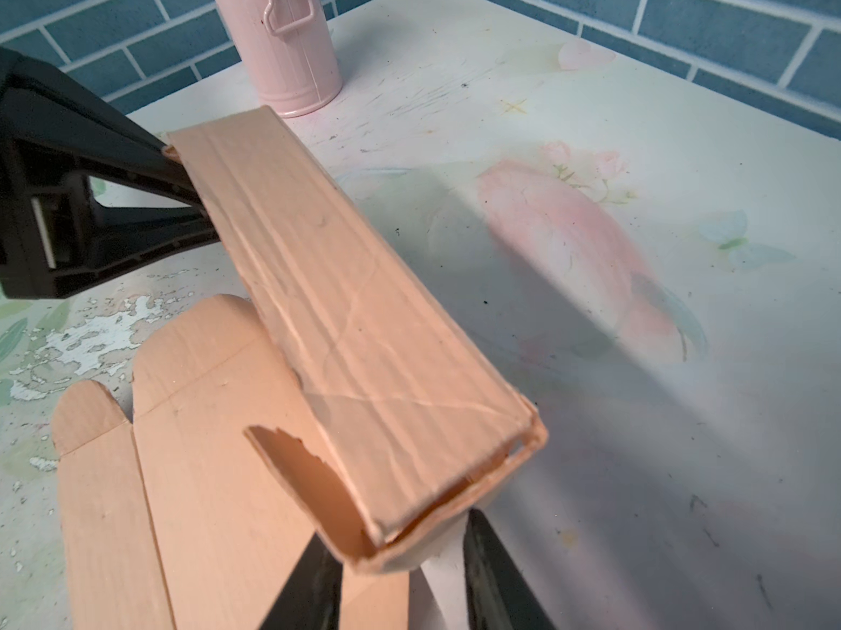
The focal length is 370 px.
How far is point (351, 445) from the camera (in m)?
0.069
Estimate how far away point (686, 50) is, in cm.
30.5
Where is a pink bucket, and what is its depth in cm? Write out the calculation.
Position in the image: (288, 56)
Opposite edges: (239, 54), (328, 29)
Apparent size = sqrt((328 - 239)^2 + (54 - 29)^2) = 92 px
Physical size: about 8.6 cm
Distance = focal length * physical size / apparent size = 370 * 8.6 / 92 = 34.6 cm
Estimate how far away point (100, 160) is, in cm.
11.9
